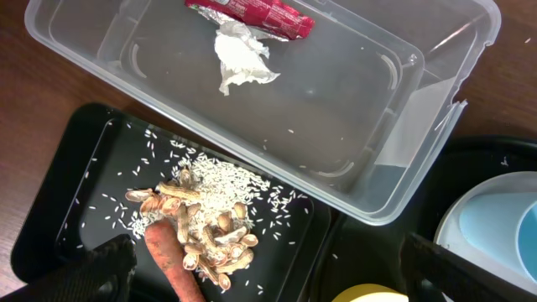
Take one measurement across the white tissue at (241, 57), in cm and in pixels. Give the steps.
Actual size ≈ 6.0 cm
Opposite edges: (231, 22), (249, 81)
Size in the image = √((249 - 231)² + (81 - 22)²) = 62 px
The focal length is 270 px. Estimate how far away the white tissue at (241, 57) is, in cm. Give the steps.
Distance = focal length × actual size / size in the image = 270 × 6.0 / 62 = 26.1 cm
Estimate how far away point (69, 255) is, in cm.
29.8
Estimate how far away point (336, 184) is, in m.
0.29
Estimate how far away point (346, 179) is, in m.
0.29
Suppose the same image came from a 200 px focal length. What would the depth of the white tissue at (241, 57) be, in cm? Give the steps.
Distance = focal length × actual size / size in the image = 200 × 6.0 / 62 = 19.4 cm
